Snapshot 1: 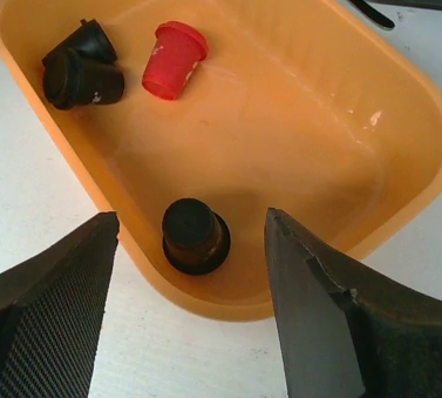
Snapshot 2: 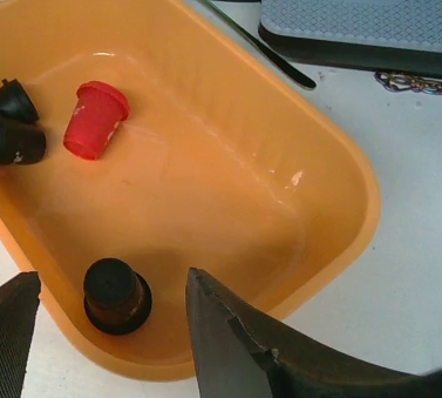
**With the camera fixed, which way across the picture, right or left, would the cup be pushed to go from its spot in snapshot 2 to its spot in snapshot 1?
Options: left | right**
right

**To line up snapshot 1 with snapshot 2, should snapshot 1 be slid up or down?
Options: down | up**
down

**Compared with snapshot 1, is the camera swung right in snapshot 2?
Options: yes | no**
yes

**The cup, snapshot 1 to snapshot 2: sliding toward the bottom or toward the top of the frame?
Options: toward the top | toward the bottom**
toward the bottom

